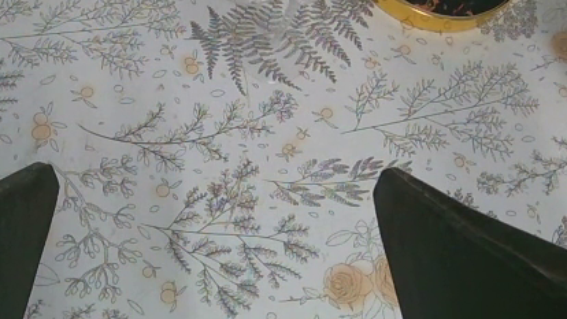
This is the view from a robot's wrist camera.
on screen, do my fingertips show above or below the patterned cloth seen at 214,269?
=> Above
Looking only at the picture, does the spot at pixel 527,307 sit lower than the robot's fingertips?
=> Yes
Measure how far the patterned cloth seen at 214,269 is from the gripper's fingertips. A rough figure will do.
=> Approximately 223 millimetres
